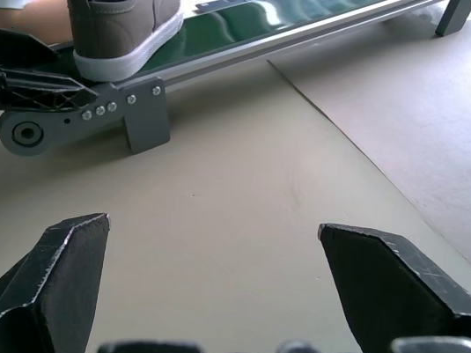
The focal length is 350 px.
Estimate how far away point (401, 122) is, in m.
0.348
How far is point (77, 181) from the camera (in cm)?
31.3
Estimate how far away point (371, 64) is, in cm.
42.2
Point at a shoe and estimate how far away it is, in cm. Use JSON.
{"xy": [117, 34], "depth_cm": 26.0}
